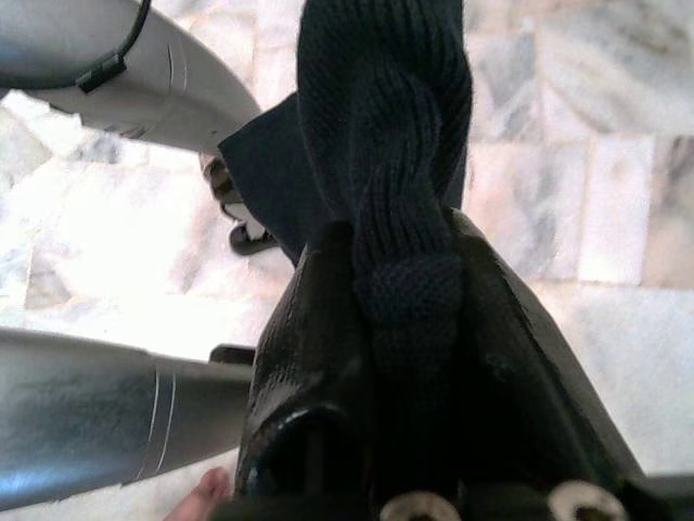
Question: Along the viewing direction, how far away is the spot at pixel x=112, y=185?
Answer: around 90.9 centimeters

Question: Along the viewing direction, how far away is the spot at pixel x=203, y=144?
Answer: around 39.6 centimeters

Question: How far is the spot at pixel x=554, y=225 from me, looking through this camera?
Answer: around 80.7 centimeters

